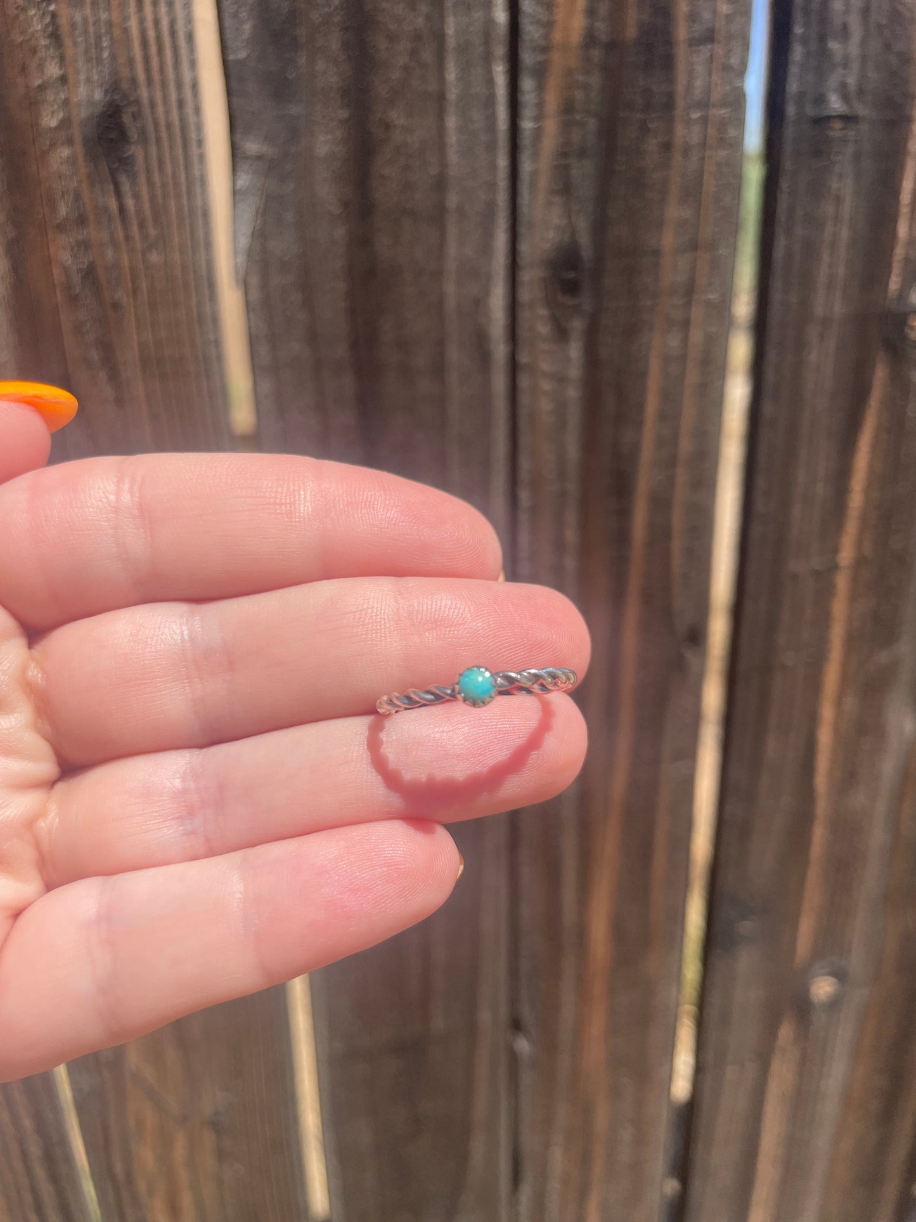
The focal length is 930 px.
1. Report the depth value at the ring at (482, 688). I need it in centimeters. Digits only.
9.1
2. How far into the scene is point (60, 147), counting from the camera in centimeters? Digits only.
9.5
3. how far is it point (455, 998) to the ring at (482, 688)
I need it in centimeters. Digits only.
5.7
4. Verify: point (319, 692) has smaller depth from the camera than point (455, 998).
Yes.
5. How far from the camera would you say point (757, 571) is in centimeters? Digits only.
11.3
